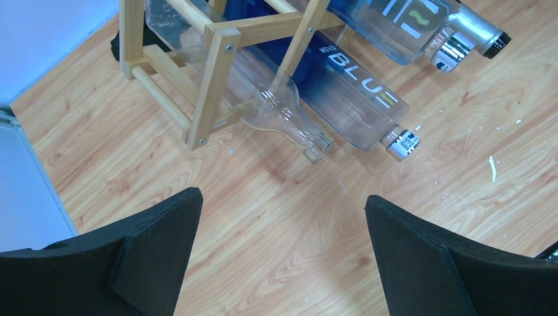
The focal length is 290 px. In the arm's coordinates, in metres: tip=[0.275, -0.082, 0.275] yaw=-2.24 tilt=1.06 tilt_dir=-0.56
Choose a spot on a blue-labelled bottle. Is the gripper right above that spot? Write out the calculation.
Blue-labelled bottle: at (356, 89)
Where the gripper would land: (321, 207)
Gap right in the picture ~ 0.048 m
Gap up in the picture ~ 0.127 m
Picture right, in the arm's axes = (cos(yaw), sin(yaw)) = (cos(-2.24), sin(-2.24)) = (-0.620, -0.784)
Picture up, in the arm's axes = (-sin(yaw), cos(yaw)) = (0.784, -0.620)
Move = gap right * picture right + gap up * picture up = 0.048 * (-0.620, -0.784) + 0.127 * (0.784, -0.620) = (0.070, -0.116) m
Goal = tip + move = (0.275, -0.082) + (0.070, -0.116) = (0.345, -0.198) m
Length of the move = sqrt(0.070**2 + (-0.116)**2) = 0.135 m
Lined up (within 0.02 m)? 0.135 >= 0.02, so no
